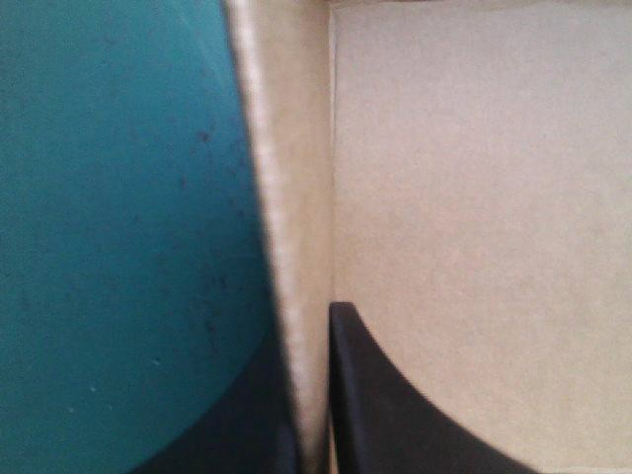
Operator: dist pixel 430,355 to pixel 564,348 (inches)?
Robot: 2.0 in
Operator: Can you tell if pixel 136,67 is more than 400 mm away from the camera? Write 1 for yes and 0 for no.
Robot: 0
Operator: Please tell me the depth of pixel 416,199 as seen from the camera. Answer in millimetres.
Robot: 190 mm
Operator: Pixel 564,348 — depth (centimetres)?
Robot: 19.4 cm
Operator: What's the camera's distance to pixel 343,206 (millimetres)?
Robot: 194 mm
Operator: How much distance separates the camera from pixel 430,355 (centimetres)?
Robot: 19.7 cm
